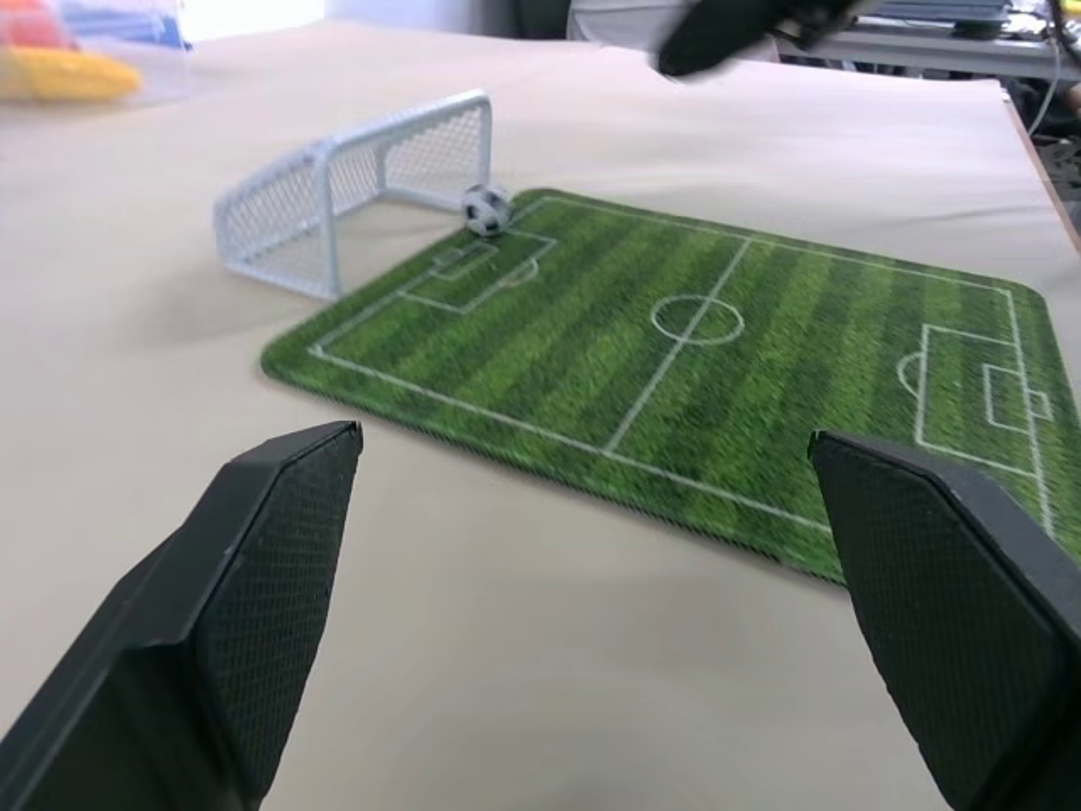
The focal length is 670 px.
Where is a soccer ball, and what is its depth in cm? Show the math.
Location: (485, 203)
Edges: (486, 186), (486, 237)
Size in pixels = 237 − 186 = 51 px
Real size ≈ 2.4 cm
Depth = focal length × real size / size in pixels = 670 × 2.4 / 51 = 31.5 cm
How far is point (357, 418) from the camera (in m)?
0.198
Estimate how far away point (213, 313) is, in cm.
25.0
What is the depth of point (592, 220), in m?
0.328
